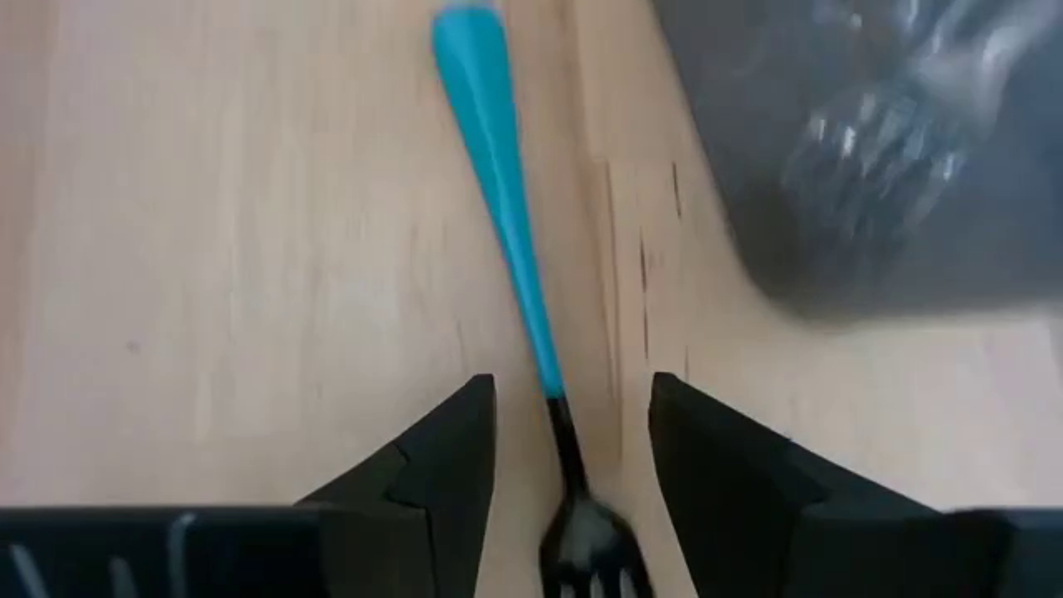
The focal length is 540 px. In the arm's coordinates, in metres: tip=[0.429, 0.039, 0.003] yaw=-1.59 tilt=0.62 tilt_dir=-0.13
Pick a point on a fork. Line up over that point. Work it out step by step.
Fork: at (505, 216)
Spot straight below the gripper: (572, 396)
Gap right in the picture ≈ -0.016 m
Gap up in the picture ≈ 0.040 m
Picture right, in the arm's axes = (cos(yaw), sin(yaw)) = (cos(-1.59), sin(-1.59)) = (-0.019, -1.000)
Picture up, in the arm's axes = (-sin(yaw), cos(yaw)) = (1.000, -0.019)
Move = gap right × picture right + gap up × picture up = -0.016 × (-0.019, -1.000) + 0.040 × (1.000, -0.019) = (0.040, 0.015) m
New position = tip + move = (0.429, 0.039) + (0.040, 0.015) = (0.469, 0.054) m
Distance to move = √(0.040² + 0.015²) = 0.043 m
Lined up before moving (within 0.02 m)? 0.043 ≥ 0.02, so no
